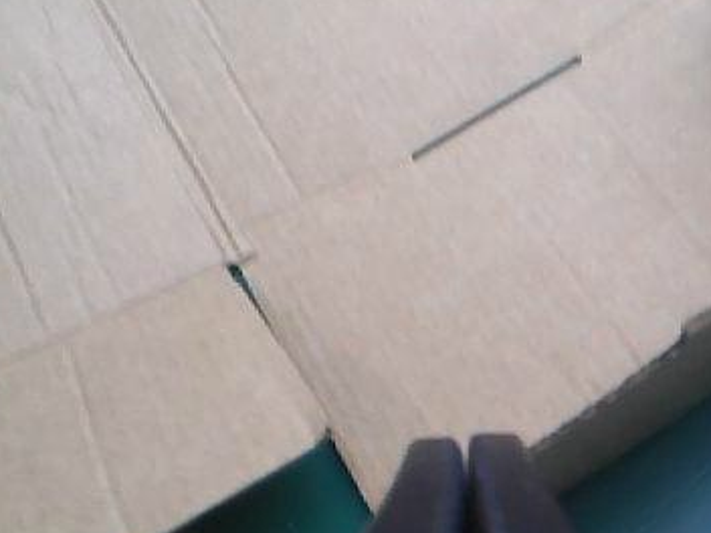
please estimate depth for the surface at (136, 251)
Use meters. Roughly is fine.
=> 0.28 m.
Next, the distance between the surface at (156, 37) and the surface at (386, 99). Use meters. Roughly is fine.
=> 0.08 m.
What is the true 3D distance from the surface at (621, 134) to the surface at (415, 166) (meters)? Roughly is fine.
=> 0.06 m.
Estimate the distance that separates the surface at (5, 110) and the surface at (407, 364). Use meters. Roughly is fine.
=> 0.15 m.
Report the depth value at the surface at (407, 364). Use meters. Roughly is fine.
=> 0.25 m.
